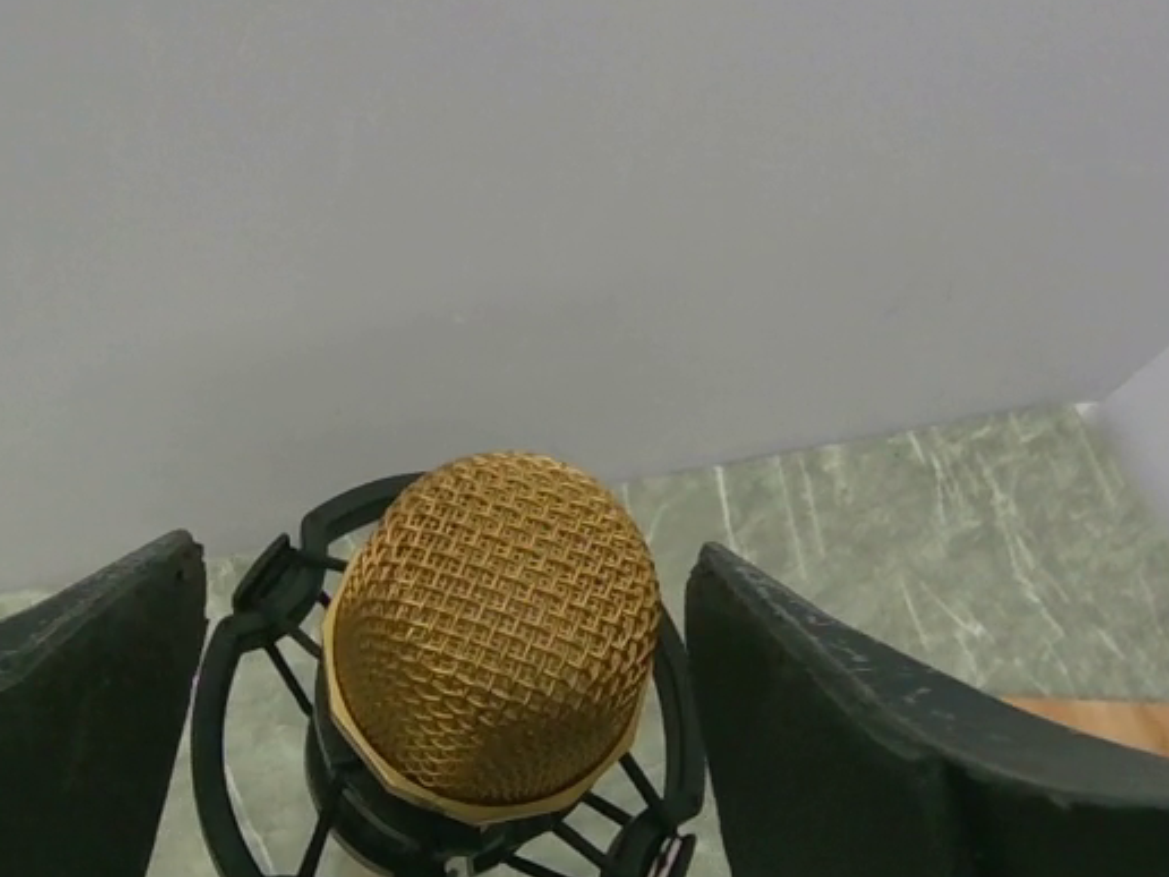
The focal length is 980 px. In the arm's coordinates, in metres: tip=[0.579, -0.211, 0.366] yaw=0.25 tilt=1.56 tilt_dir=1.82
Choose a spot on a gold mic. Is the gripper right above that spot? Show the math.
Gold mic: pixel (490, 626)
Going straight down, the gripper lands at: (444, 556)
Offset right in the picture: about 0.003 m
Offset up in the picture: about -0.020 m
Picture right, in the arm's axes = (cos(yaw), sin(yaw)) = (cos(0.25), sin(0.25)) = (0.969, 0.247)
Picture up, in the arm's axes = (-sin(yaw), cos(yaw)) = (-0.247, 0.969)
Move = offset right * picture right + offset up * picture up = 0.003 * (0.969, 0.247) + (-0.020) * (-0.247, 0.969) = (0.008, -0.019) m
Target = tip + move = (0.579, -0.211) + (0.008, -0.019) = (0.587, -0.230) m
Distance to move = sqrt(0.008^2 + (-0.019)^2) = 0.021 m
Lined up (within 0.02 m)? 0.021 >= 0.02, so no
